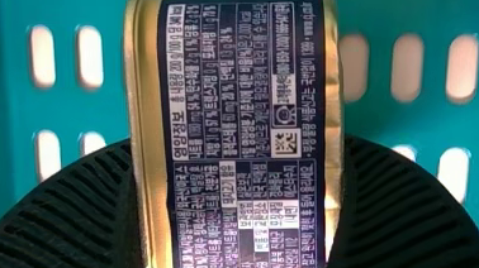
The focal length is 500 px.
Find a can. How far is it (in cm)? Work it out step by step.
Location: (233, 90)
Endpoints: (135, 171), (341, 154)
Size in the image = √((341 − 135)² + (171 − 154)²) = 207 px
Actual size ≈ 4.8 cm
Distance = focal length × actual size ÷ size in the image = 500 × 4.8 ÷ 207 = 11.6 cm
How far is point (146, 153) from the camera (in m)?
0.115
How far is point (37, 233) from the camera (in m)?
0.096
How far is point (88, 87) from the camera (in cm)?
18.0
